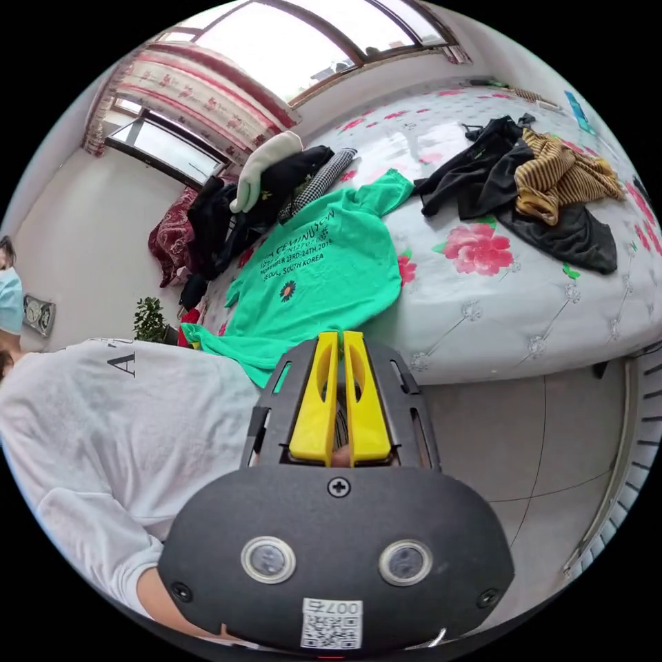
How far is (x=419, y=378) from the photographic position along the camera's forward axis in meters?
0.314

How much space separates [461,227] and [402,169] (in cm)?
34.0

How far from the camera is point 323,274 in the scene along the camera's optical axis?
0.468 meters

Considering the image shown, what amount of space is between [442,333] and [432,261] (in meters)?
0.152

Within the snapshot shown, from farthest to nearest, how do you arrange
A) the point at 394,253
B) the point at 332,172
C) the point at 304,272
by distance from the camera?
the point at 332,172, the point at 304,272, the point at 394,253

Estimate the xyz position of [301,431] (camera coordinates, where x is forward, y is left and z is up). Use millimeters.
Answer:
(66, 11, -34)

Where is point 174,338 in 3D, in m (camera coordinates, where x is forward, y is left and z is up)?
(1.234, 1.257, 0.007)

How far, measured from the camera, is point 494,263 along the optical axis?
0.864 ft

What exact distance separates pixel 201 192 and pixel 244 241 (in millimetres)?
361

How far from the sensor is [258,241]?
897 mm

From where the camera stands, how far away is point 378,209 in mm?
442

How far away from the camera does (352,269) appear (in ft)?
1.406

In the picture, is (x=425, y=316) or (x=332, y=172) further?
(x=332, y=172)

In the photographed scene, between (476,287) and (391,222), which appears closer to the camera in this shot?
(476,287)

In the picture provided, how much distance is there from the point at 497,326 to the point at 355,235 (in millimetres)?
363

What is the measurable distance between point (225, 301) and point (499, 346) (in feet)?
3.592

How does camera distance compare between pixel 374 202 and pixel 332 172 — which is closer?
pixel 374 202

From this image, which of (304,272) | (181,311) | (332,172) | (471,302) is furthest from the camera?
(181,311)

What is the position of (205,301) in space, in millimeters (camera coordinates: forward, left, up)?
(1120, 854, 250)

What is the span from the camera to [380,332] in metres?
0.361

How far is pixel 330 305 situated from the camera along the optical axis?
429 mm

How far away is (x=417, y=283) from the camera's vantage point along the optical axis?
345mm

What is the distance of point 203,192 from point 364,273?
0.893m
